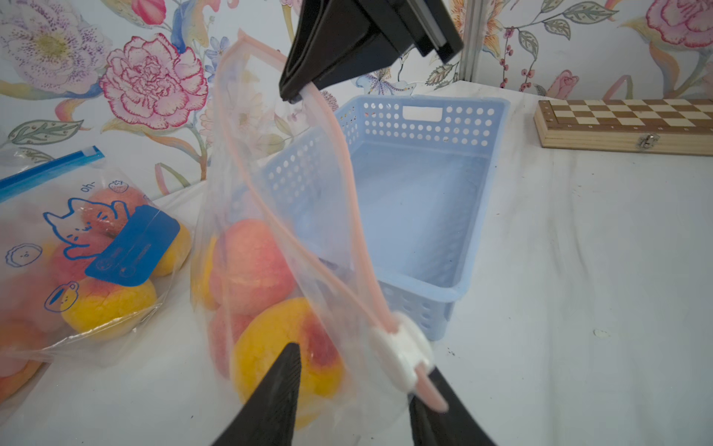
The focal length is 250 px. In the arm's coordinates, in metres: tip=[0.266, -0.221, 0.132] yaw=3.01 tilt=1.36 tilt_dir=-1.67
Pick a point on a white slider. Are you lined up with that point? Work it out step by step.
White slider: at (401, 355)
Where the gripper would land if lowered straight down: (376, 442)
Offset right in the image ≈ 0.017 m
Offset up in the image ≈ -0.011 m, after correcting for the viewing angle (in raw pixels, the point is above the landing spot)
Image right, in the arm's axes = (cos(yaw), sin(yaw)) = (cos(3.01), sin(3.01)) = (-0.991, 0.131)
Image up, in the arm's axes = (-sin(yaw), cos(yaw)) = (-0.131, -0.991)
Move = offset right * image right + offset up * image up = 0.017 * (-0.991, 0.131) + (-0.011) * (-0.131, -0.991) = (-0.015, 0.013) m
Goal = tip + move = (0.266, -0.221) + (-0.015, 0.013) = (0.251, -0.208) m
Distance to move = sqrt((-0.015)^2 + 0.013^2) = 0.01985 m
Lined up (within 0.02 m)? 0.01985 < 0.02, so yes
